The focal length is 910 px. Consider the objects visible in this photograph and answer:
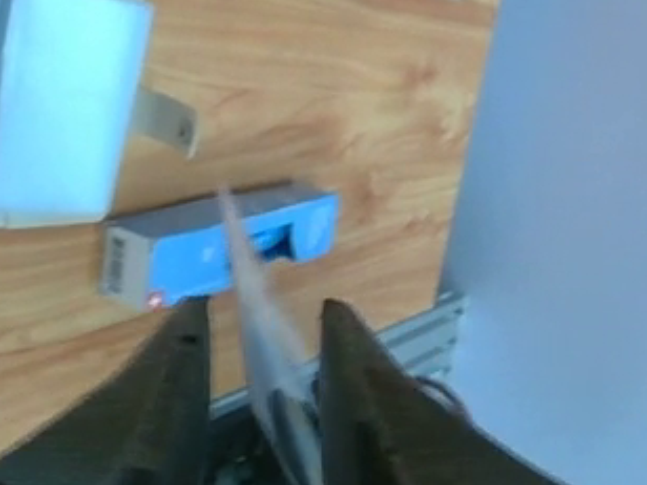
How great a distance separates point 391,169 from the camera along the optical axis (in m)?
0.66

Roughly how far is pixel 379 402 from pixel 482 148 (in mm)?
739

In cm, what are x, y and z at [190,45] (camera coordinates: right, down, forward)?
(-6.6, -9.7, 43.9)

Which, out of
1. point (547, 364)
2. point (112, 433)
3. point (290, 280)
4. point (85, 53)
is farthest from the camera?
point (547, 364)

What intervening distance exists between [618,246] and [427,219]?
0.16 meters

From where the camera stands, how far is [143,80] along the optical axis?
0.42m

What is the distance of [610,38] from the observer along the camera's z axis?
745mm

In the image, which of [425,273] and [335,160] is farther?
[425,273]

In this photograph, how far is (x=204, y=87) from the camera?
45.7 cm

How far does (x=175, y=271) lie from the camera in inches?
16.84

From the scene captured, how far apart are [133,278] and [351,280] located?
263 mm

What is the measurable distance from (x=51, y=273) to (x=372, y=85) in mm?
279

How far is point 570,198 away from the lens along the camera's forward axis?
0.78 meters

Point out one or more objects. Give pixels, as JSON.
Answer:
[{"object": "blue box", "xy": [219, 240]}, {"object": "card", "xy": [263, 332]}]

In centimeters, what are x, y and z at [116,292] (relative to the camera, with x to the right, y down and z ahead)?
(-9.9, 2.4, 42.8)

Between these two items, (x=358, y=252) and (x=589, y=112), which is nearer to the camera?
(x=358, y=252)

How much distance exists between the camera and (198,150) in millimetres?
469

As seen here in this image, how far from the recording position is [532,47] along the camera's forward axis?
778mm
